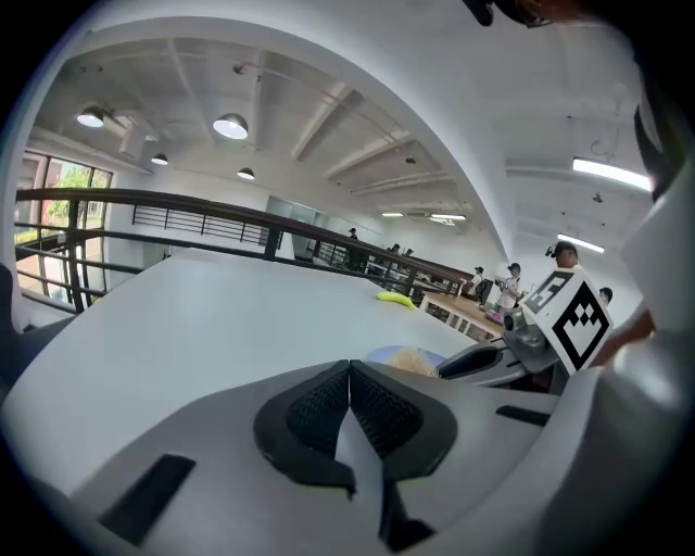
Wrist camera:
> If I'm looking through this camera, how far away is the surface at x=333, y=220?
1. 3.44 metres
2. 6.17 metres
2
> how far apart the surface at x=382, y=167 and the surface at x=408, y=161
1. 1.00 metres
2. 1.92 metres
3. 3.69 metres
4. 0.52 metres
2
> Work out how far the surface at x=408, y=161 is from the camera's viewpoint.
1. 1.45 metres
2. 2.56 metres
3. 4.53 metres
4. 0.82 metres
2
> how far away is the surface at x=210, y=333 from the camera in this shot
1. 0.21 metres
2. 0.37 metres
1
